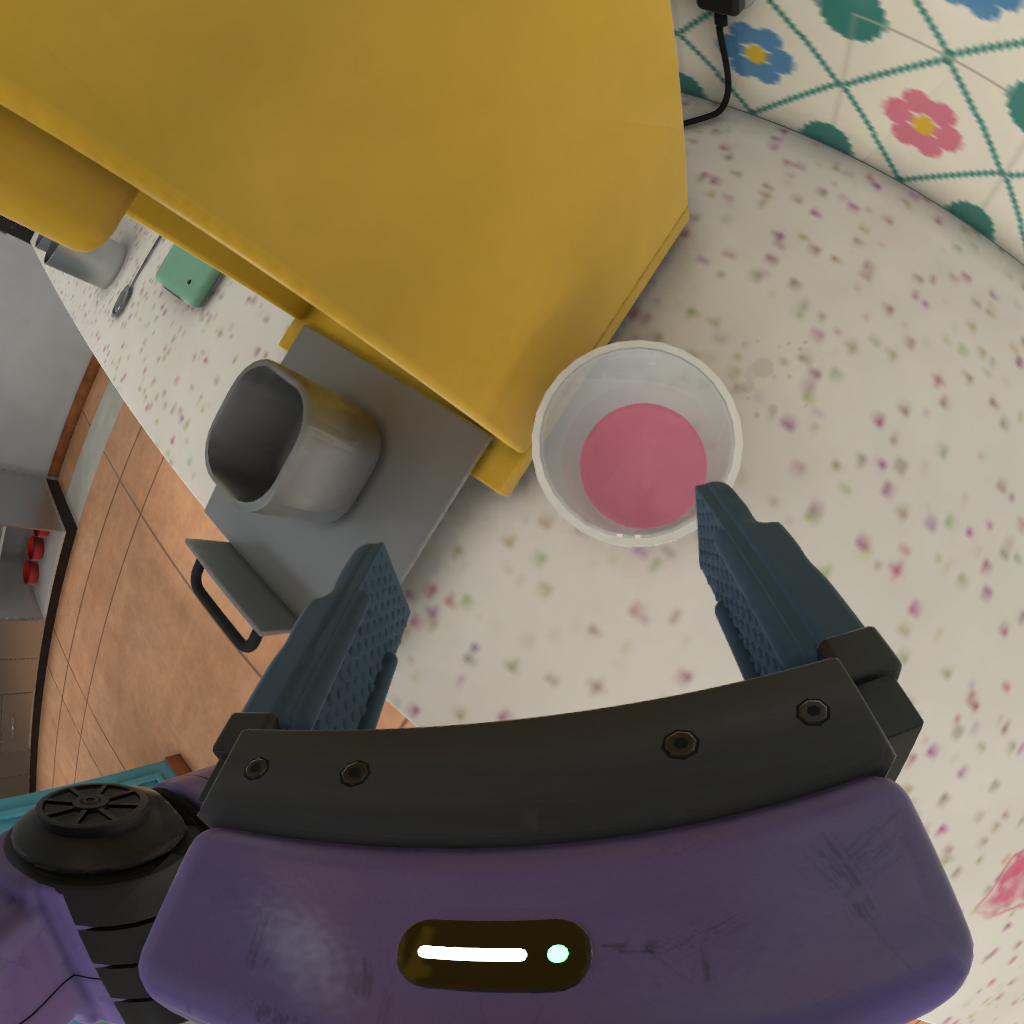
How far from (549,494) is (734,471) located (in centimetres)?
8.2

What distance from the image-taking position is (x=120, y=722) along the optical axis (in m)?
1.749

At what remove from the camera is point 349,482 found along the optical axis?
33.8cm

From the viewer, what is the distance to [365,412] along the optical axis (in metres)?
0.356

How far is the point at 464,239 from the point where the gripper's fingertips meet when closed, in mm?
115

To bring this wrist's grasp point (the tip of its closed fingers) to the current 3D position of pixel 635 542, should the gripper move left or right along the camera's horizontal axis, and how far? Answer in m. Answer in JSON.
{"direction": "right", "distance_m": 0.043}

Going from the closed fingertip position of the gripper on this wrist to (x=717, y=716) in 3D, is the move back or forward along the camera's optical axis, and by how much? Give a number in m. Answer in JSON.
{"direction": "back", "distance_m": 0.096}

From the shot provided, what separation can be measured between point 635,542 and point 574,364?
0.284ft

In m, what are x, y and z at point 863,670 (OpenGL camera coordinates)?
(0.055, -0.025, -0.063)

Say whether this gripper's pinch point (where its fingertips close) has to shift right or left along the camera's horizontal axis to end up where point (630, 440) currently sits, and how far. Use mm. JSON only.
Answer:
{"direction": "right", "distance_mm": 56}

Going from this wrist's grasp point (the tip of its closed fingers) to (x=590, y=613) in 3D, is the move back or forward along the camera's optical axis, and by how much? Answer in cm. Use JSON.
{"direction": "forward", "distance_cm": 18.3}

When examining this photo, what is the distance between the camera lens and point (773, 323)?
0.315 meters

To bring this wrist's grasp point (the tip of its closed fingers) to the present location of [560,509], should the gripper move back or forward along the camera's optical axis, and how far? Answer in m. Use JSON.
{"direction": "forward", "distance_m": 0.069}

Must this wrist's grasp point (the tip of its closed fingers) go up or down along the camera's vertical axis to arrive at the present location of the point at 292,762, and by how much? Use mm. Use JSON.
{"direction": "down", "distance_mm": 24}

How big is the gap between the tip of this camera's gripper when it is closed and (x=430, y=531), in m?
0.198

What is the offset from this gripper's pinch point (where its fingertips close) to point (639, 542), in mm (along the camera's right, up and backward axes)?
(44, 0, -57)

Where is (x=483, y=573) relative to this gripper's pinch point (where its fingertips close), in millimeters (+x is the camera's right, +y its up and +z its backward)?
(-30, -32, -209)

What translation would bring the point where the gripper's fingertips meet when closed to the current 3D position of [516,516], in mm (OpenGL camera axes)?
(-6, 10, -207)

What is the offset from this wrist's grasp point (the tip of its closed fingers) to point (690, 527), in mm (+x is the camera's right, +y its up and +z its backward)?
(65, 6, -51)
